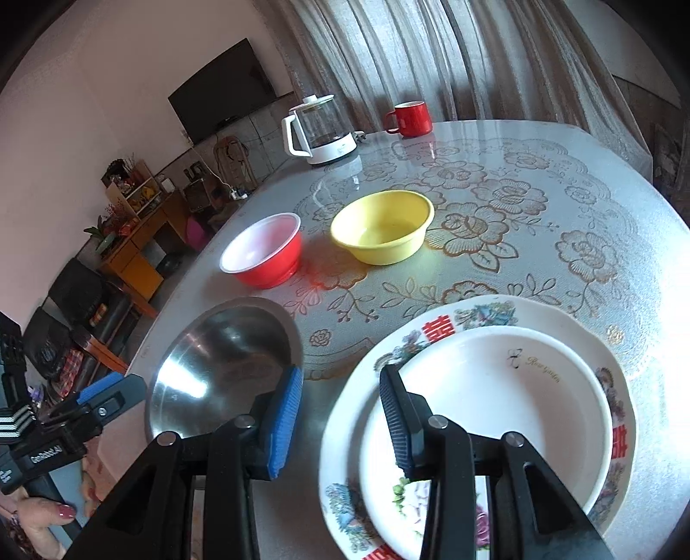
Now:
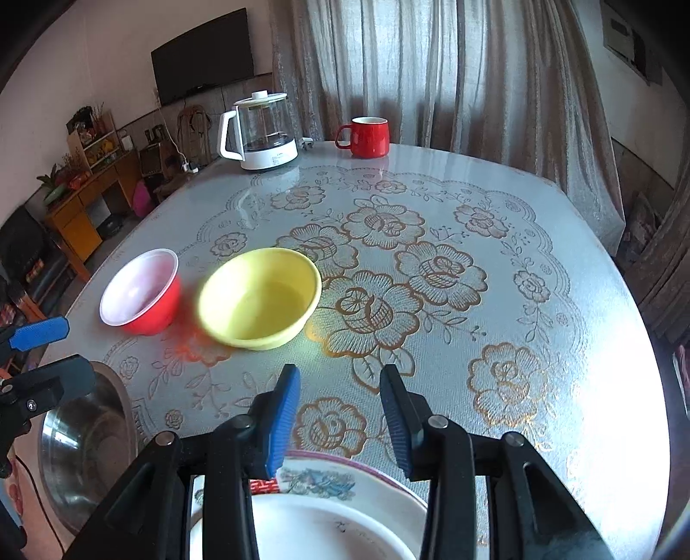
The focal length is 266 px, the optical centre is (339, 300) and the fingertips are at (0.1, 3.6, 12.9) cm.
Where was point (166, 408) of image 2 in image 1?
[309, 332]
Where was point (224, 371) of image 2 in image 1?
[363, 287]
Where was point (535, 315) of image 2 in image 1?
[590, 212]
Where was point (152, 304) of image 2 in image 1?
[281, 247]
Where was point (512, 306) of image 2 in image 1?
[570, 208]
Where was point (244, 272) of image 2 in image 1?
[362, 213]
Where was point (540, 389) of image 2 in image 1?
[613, 258]
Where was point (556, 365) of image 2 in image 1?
[618, 242]
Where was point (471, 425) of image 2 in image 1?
[574, 283]
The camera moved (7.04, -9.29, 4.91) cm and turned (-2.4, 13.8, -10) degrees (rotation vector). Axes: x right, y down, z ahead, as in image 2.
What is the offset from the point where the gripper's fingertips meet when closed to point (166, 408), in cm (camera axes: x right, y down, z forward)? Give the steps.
In image 1: (309, 332)
Lens distortion: too large to triangulate
Depth ≈ 19.8 cm
Right of the camera ≈ -16.5 cm
Down from the camera ≈ 10.2 cm
From the fingertips = (right, down, depth) − fingertips = (-16.5, 10.2, 19.8) − (0.1, 3.6, 12.9) = (-16.6, 6.6, 6.9) cm
If I closed now, would that point be between the fingertips? no
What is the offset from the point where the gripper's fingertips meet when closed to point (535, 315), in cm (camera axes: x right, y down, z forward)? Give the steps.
In image 1: (590, 212)
Lens distortion: too large to triangulate
Depth ≈ 24.8 cm
Right of the camera ≈ 23.0 cm
Down from the camera ≈ 1.7 cm
From the fingertips = (right, down, depth) − fingertips = (23.0, 1.7, 24.8) − (0.1, 3.6, 12.9) = (22.9, -1.9, 11.9) cm
If I closed now, would that point be between the fingertips? no
